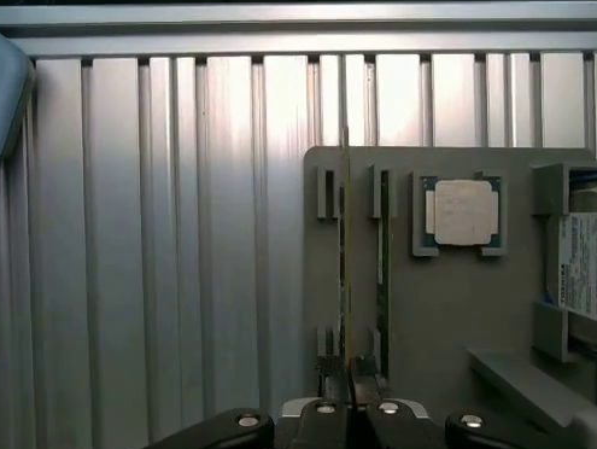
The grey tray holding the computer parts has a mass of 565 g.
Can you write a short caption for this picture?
A gripper reaches over a grey tray of computer parts on a ridged metal surface.
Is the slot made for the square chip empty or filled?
Filled
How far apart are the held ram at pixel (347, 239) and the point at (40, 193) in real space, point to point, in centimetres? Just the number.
22
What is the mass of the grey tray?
565 g
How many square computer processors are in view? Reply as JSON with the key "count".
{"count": 1}
